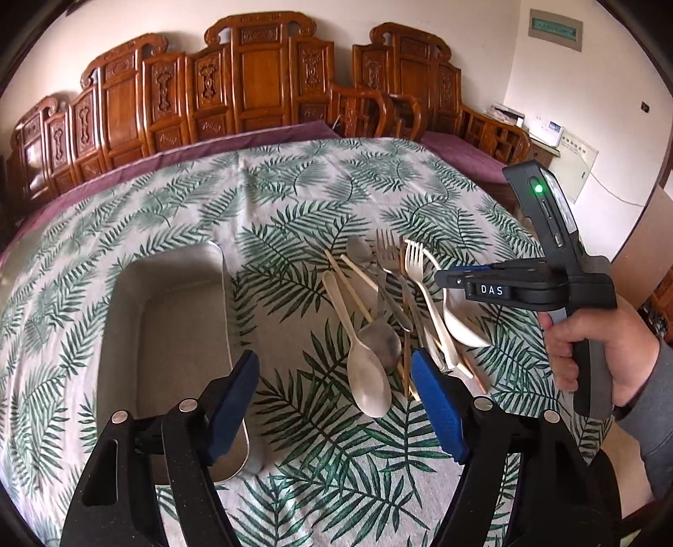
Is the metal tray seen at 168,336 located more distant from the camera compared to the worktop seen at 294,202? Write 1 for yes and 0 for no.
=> 0
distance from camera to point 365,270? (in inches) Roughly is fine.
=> 11
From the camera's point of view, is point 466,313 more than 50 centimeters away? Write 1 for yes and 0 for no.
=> 0
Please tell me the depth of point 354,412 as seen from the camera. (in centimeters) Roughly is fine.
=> 19
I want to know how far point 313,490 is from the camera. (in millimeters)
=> 144
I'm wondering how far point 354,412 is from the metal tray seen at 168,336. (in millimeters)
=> 188
